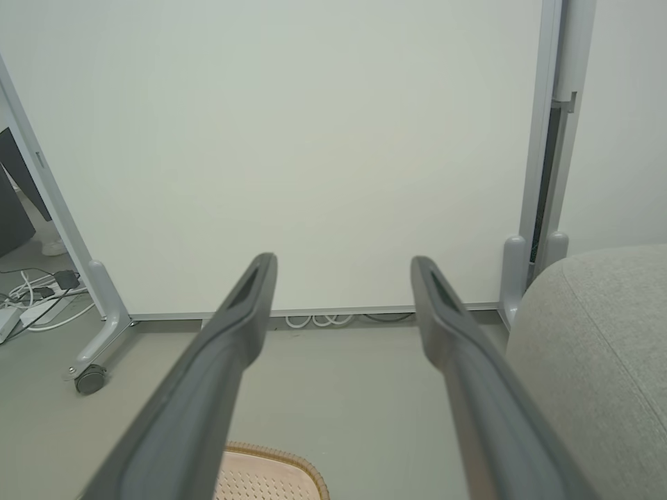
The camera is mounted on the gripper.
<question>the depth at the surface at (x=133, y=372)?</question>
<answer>From the viewpoint of this photo, the surface at (x=133, y=372) is 32.2 in away.</answer>
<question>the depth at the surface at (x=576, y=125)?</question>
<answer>From the viewpoint of this photo, the surface at (x=576, y=125) is 21.8 in away.</answer>
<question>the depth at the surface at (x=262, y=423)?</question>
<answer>From the viewpoint of this photo, the surface at (x=262, y=423) is 25.5 in away.</answer>
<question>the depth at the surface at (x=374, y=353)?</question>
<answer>From the viewpoint of this photo, the surface at (x=374, y=353) is 30.2 in away.</answer>
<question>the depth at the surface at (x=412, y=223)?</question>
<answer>From the viewpoint of this photo, the surface at (x=412, y=223) is 26.5 in away.</answer>
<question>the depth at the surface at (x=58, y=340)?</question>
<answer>From the viewpoint of this photo, the surface at (x=58, y=340) is 38.1 in away.</answer>
